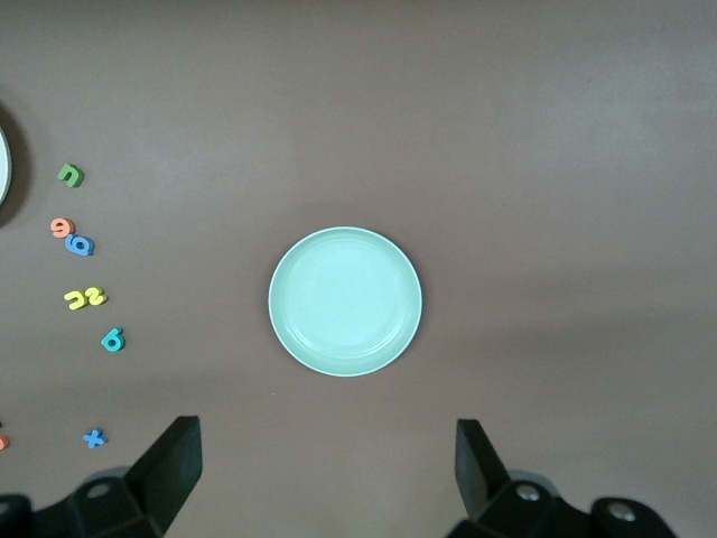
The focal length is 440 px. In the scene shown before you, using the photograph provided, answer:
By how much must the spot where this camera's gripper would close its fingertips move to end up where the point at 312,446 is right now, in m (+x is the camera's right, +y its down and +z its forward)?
(-0.060, 0.194, 0.460)

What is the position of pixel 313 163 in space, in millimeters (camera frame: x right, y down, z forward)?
(-62, -139, 560)

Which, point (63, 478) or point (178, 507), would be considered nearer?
point (178, 507)

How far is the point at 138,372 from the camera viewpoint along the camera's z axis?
2.009ft

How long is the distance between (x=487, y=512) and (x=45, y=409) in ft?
2.403

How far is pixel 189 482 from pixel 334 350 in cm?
45.2

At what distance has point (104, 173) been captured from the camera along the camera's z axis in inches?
22.34

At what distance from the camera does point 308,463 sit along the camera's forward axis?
0.629 meters

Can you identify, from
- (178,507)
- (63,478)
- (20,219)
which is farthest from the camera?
(63,478)

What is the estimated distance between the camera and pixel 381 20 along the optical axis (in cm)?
53.0

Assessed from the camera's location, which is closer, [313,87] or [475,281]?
[313,87]

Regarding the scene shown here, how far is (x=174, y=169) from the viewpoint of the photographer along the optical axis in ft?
1.854

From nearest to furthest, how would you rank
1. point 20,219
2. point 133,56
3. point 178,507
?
point 178,507 → point 133,56 → point 20,219

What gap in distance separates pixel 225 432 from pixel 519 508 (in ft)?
1.973

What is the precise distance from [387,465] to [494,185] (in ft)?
1.380

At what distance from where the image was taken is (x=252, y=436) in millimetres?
624

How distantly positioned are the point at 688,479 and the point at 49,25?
3.463 feet

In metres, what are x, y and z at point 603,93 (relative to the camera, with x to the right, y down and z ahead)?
(0.303, -0.222, 0.538)

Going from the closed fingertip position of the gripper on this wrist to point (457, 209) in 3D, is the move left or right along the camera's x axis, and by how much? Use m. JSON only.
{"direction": "right", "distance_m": 0.136}

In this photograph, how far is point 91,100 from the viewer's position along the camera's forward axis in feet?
1.813

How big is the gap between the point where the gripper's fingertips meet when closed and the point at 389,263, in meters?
0.412

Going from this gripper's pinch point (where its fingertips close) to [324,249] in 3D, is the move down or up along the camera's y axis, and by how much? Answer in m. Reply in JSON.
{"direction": "up", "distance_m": 0.088}

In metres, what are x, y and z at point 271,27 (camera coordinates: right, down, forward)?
(-0.111, -0.302, 0.534)

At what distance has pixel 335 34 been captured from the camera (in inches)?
21.01

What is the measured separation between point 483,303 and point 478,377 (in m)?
0.105

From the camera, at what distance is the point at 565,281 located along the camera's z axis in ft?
1.892

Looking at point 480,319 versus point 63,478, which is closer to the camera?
point 480,319
